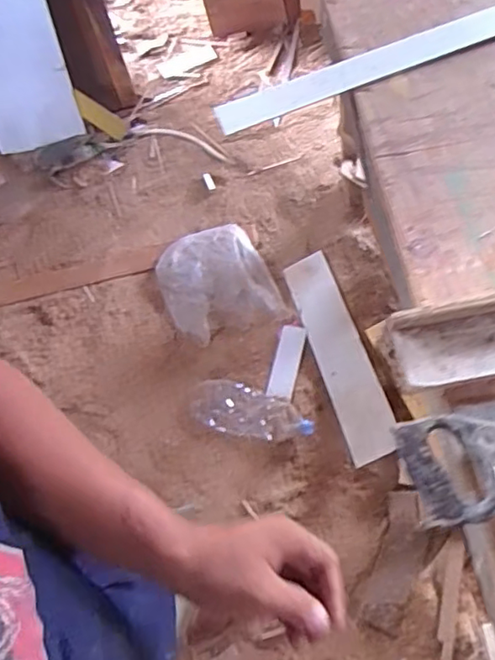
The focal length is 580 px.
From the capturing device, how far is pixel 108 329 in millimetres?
1756

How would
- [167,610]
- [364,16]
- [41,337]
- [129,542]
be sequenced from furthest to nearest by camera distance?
[41,337]
[364,16]
[167,610]
[129,542]

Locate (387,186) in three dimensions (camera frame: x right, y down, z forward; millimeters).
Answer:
(217, -226, 859)

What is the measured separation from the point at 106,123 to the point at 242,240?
30.18 inches

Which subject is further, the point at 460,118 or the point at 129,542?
the point at 460,118

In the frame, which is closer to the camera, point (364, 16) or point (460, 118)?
point (460, 118)

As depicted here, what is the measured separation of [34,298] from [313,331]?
86.8cm

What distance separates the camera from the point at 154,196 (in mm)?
1914

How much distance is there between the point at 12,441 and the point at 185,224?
4.732ft

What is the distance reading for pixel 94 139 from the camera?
77.90 inches

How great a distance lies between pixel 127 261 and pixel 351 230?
0.708 metres

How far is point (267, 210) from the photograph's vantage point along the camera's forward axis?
179.7cm

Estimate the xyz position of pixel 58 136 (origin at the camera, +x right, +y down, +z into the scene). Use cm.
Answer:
(-70.0, -72.9, 210.7)

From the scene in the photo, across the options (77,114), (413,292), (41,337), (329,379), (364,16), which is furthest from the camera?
(77,114)

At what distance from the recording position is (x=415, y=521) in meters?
1.393

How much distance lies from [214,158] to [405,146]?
114.3 cm

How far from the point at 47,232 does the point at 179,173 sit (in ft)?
1.532

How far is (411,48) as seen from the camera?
3.085 feet

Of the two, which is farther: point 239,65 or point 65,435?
point 239,65

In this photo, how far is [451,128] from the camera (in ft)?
2.870

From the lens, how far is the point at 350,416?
153.2 cm

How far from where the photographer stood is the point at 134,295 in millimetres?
1776

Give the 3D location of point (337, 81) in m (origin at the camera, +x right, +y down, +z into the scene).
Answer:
(0.156, -0.438, 0.936)
